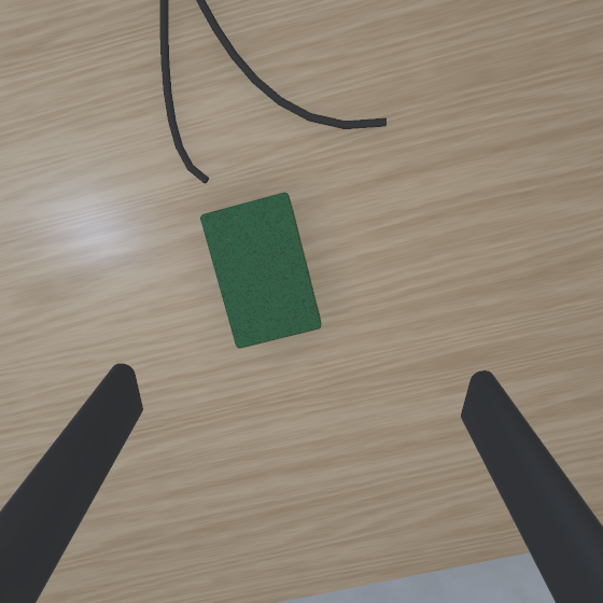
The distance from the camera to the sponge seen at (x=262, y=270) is twenty-seven centimetres.
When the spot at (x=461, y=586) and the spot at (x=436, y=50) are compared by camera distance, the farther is the spot at (x=461, y=586).
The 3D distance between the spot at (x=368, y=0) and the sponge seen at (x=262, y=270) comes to twenty-two centimetres.
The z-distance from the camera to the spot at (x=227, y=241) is twenty-six centimetres.
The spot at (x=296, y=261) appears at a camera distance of twenty-six centimetres.
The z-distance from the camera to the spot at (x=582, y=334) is thirty centimetres.
